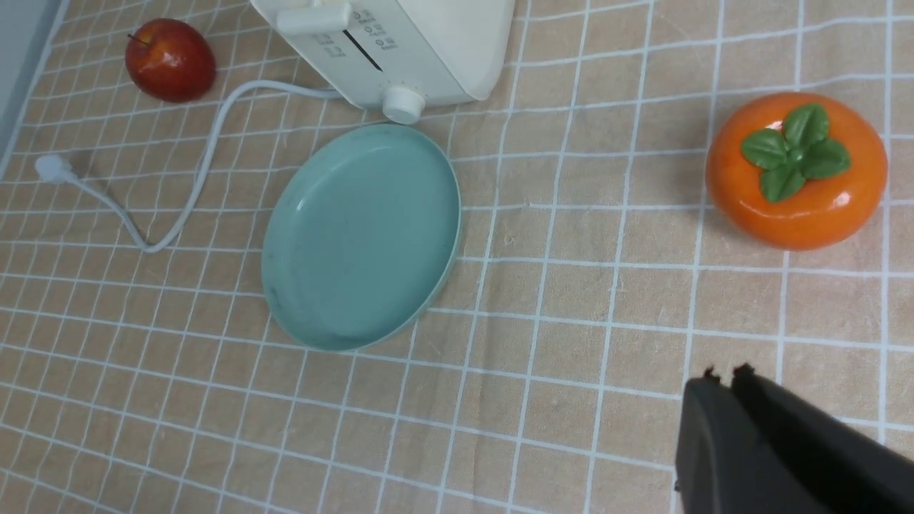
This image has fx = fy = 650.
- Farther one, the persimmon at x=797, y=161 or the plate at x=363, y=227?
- The plate is farther.
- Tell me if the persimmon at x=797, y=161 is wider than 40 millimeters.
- Yes
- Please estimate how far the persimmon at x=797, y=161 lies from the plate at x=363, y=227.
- 31.1 centimeters
